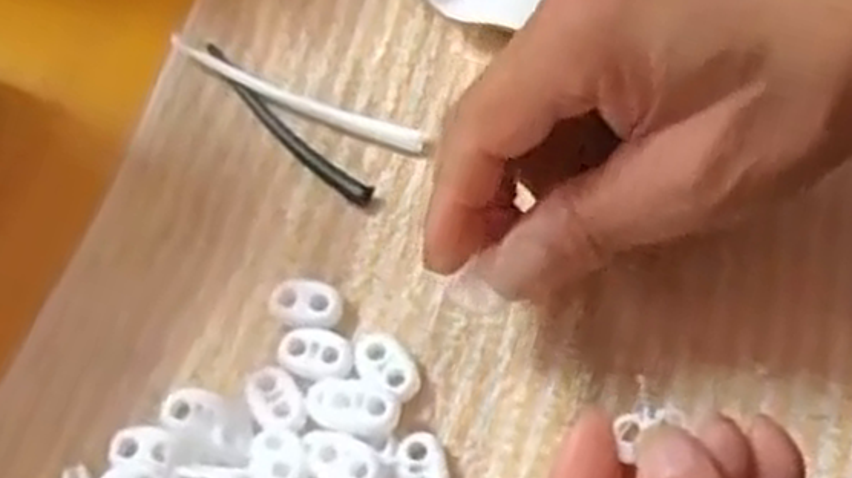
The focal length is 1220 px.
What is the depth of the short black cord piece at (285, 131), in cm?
39.8
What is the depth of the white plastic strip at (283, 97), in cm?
39.9
